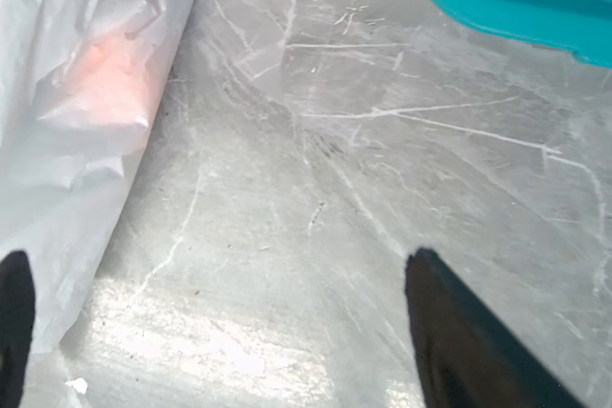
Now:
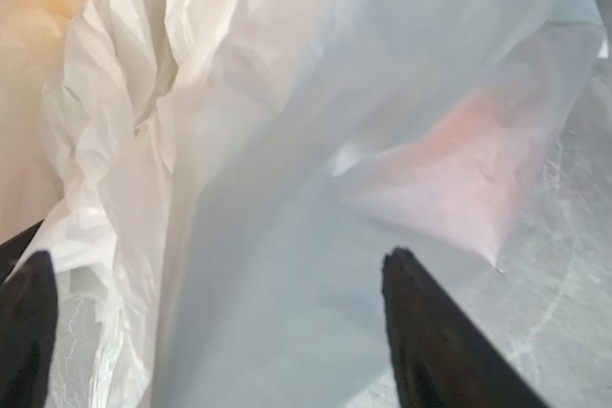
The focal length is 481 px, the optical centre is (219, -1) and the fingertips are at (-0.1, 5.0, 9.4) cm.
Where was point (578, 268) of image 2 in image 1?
[204, 170]
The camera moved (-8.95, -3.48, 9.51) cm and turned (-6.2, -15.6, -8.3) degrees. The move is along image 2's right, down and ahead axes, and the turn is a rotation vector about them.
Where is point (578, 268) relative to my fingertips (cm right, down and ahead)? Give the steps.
Match in image 1: (204, 170)
Lens distortion: small
With the camera's turn undone = (204, 170) rotated by (6.2, 15.6, 8.3) degrees = (314, 122)
Parallax in x = 314 - 578 = -264 px
Pixels from centre = 314 - 219 = 95 px
Depth = (focal length · move right - pixels from centre · move ahead) / parallax = (481 · (-8.95) - 95 · 9.51) / (-264) = (-4304.95 - 903.45) / (-264) = -5208.4 / (-264) = 19.7 cm
Right of the camera ≈ 14.8 cm
Down from the camera ≈ 10.4 cm
Offset = (right, down, depth) - fingertips = (14.8, 10.4, 19.7) - (-0.1, 5.0, 9.4) = (14.9, 5.4, 10.3) cm
Between the fingers? no
